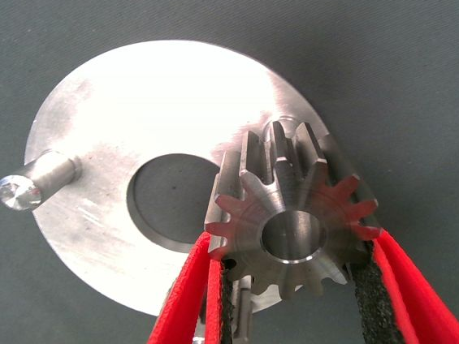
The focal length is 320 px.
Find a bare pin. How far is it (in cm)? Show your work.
Location: (41, 182)
Opposite edges: (28, 162), (50, 197)
Apparent span = sqrt((50 - 28)^2 + (197 - 162)^2) = 41 px
True span ≈ 1.5 cm
Distance from the camera = focal length * true span / apparent span = 320 * 1.5 / 41 = 11.7 cm
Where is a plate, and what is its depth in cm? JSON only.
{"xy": [122, 109], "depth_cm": 12.2}
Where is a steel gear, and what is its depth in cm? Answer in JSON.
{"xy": [280, 190], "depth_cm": 7.0}
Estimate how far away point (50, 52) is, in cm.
12.1
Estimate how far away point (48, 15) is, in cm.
11.7
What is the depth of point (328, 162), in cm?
7.7
